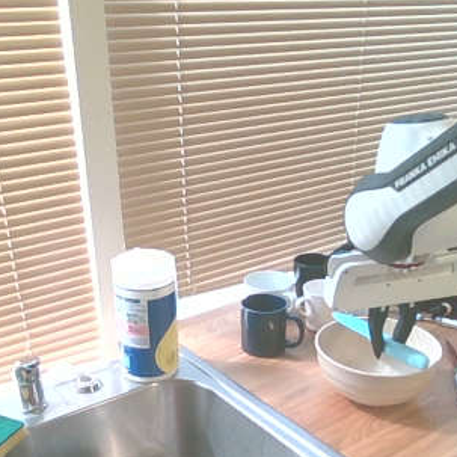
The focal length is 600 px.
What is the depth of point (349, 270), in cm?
78.4
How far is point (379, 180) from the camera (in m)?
0.61
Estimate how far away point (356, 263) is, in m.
0.78
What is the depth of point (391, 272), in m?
0.80
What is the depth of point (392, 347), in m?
0.88
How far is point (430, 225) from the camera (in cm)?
61.7
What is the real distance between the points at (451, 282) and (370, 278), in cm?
11.6
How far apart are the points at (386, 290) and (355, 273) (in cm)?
5.6
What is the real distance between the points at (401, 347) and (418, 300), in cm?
7.8
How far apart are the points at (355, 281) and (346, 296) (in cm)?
2.3
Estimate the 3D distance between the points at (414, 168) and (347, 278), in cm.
24.7
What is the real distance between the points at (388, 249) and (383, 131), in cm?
17.7
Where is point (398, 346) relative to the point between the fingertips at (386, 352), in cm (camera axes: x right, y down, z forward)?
1.1, -1.0, -1.8
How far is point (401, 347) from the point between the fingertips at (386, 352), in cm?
2.4
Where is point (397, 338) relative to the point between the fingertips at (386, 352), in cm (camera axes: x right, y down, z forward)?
0.8, -2.1, -2.0
